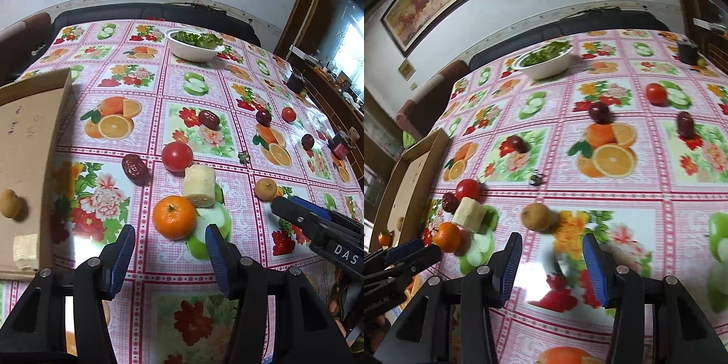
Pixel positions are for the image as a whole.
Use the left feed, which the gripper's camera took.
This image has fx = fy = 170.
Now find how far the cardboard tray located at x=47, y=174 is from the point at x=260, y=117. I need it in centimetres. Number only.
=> 30.7
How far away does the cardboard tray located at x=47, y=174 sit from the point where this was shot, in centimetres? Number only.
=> 11.6
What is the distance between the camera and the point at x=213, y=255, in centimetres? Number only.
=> 9.7
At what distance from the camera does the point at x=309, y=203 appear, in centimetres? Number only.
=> 16.3
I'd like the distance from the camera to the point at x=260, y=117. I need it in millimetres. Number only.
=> 259
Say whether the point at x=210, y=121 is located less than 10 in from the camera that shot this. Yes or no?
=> yes
